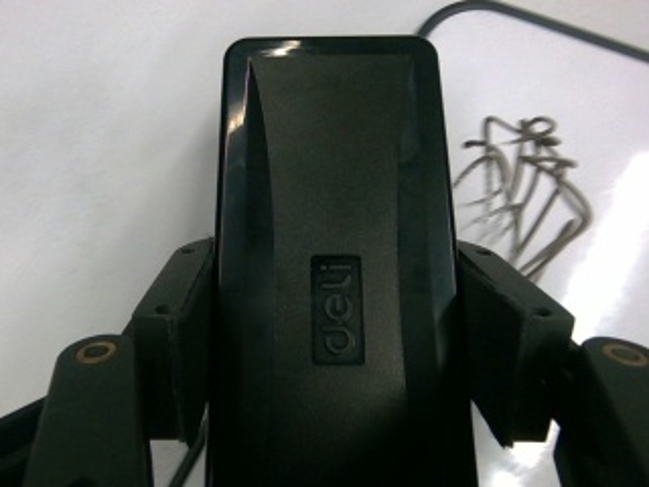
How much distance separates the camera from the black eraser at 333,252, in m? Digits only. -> 0.079
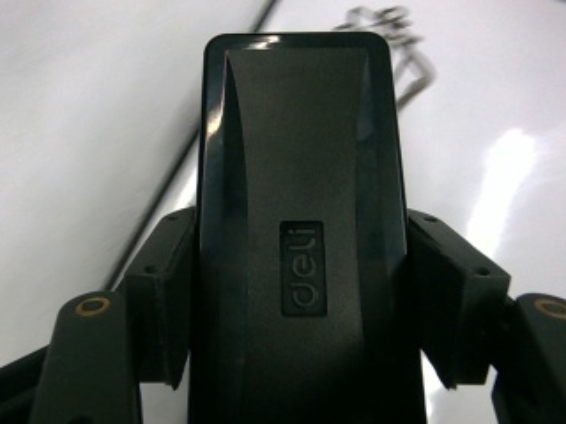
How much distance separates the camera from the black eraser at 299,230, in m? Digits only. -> 0.078
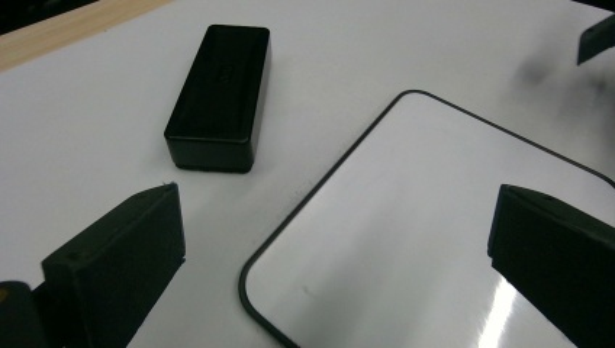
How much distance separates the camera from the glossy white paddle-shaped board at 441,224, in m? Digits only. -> 0.181
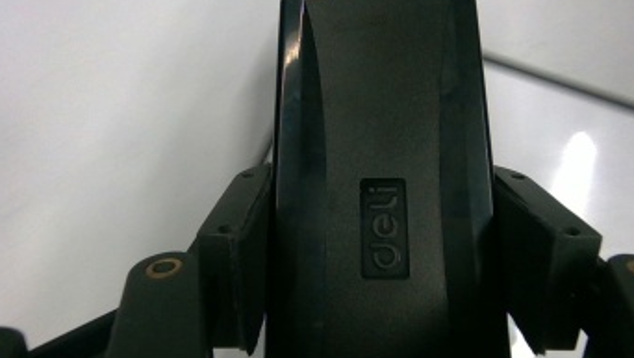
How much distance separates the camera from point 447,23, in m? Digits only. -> 0.085
